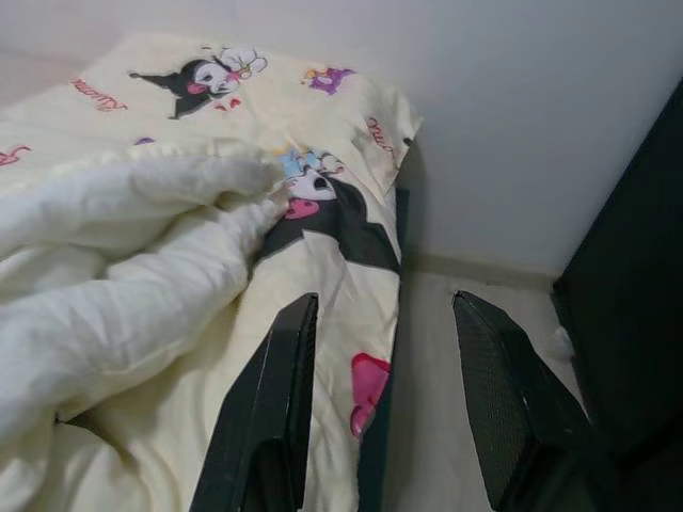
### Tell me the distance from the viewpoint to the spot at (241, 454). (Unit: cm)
about 6.5 cm

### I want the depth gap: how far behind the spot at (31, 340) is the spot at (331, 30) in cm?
about 58.1 cm

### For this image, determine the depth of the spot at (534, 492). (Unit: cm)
about 7.1 cm

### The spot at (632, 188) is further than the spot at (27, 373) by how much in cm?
about 60.0 cm

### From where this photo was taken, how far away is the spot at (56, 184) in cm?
about 31.0 cm

